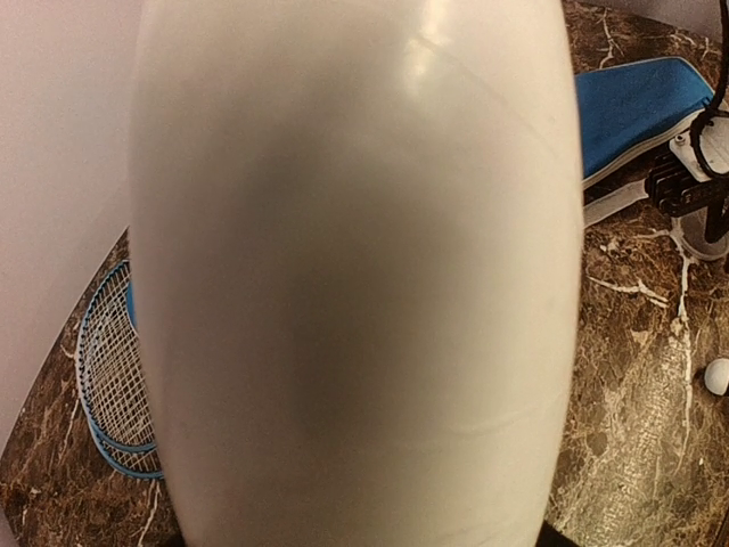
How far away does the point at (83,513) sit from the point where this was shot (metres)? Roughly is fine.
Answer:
0.30 metres
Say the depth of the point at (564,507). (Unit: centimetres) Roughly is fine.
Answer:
20 centimetres
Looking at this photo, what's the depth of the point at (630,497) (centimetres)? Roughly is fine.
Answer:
19 centimetres
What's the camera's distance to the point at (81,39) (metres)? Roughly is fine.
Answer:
0.34 metres
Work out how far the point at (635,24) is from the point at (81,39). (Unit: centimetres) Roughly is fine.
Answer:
75 centimetres
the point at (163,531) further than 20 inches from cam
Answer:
nope
